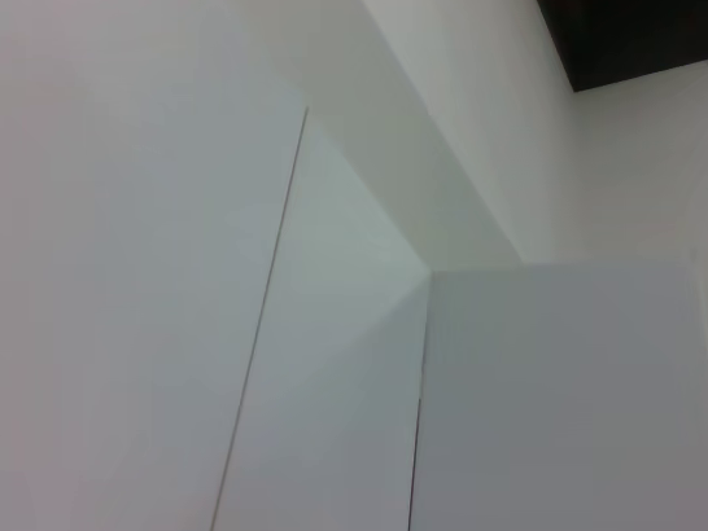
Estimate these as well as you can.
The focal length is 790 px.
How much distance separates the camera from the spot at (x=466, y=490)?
1062 mm.
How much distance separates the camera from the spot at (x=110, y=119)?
686 mm.
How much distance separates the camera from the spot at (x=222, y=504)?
729 mm.
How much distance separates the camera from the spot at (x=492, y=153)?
1836 mm.
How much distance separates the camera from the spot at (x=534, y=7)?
2511 mm.
